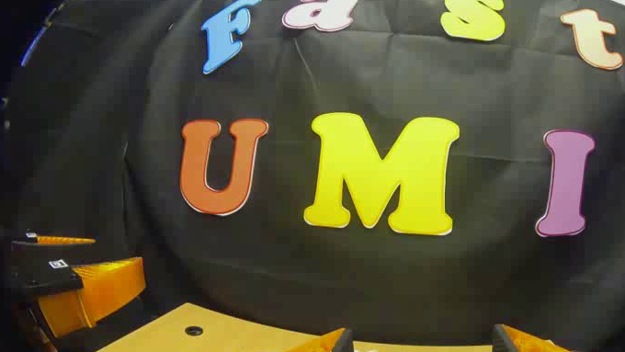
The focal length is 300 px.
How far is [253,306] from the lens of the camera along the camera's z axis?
2.572ft

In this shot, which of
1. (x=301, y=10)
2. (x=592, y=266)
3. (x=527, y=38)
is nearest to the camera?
(x=592, y=266)

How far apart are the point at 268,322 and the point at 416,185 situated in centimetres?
61.5

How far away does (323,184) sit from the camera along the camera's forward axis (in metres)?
0.725

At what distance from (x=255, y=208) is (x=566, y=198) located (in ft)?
2.671

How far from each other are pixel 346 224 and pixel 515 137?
48.9 cm

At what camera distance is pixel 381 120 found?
69.9cm

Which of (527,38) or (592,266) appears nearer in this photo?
(592,266)

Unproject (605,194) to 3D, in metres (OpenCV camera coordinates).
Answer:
(0.745, 0.039, 0.477)

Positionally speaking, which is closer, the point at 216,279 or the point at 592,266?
the point at 592,266

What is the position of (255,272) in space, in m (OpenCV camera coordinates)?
(-0.177, 0.291, 0.776)

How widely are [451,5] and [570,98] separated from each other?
474 mm

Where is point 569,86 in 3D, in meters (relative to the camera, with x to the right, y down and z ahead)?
(0.654, -0.308, 0.533)

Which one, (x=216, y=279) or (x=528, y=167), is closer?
(x=528, y=167)

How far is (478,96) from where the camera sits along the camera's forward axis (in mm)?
624

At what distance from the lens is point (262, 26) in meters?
0.800

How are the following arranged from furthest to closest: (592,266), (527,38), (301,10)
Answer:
(301,10), (527,38), (592,266)

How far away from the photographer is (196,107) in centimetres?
85.2

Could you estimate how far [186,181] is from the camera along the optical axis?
2.802 ft

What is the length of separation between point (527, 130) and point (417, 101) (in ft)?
0.964

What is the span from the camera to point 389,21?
2.386 ft

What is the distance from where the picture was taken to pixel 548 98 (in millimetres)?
557

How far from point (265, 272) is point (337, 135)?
0.451 metres
